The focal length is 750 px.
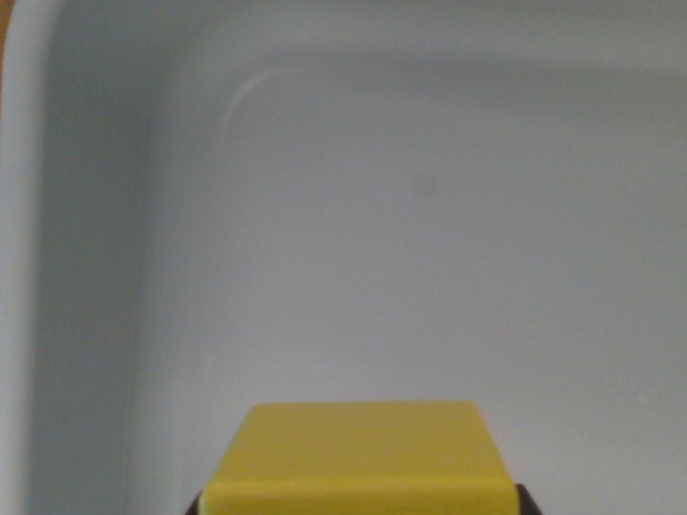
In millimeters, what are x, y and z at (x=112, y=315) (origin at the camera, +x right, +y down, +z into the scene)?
(-116, 29, 384)

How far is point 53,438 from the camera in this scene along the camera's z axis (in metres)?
0.344

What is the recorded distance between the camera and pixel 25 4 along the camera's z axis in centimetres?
30.9

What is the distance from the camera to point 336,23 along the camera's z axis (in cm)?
39.7

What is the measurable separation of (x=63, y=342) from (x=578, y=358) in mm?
261

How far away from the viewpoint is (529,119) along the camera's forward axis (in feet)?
1.307

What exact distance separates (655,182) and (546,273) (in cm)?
7.5

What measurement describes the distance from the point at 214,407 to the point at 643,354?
0.234 meters

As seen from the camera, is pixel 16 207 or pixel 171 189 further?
pixel 171 189

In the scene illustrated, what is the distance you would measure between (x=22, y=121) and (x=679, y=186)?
0.321m

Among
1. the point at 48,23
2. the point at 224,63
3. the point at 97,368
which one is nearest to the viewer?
the point at 48,23

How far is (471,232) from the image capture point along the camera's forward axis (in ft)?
1.322

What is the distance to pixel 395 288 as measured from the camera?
406 millimetres

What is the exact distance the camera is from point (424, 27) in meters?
0.395

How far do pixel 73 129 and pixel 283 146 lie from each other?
0.356ft

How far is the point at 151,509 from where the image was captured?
41.3cm

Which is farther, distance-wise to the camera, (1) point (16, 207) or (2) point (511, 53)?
(2) point (511, 53)

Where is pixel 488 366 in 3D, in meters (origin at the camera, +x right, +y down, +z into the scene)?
(0.079, 0.060, 0.407)

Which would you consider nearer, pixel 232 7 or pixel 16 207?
pixel 16 207

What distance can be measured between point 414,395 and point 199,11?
0.229 metres

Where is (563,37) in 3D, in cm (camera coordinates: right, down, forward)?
(11.6, -11.6, 39.4)

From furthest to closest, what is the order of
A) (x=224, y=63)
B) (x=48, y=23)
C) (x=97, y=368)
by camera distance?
(x=224, y=63) > (x=97, y=368) > (x=48, y=23)

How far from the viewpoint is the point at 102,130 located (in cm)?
36.3
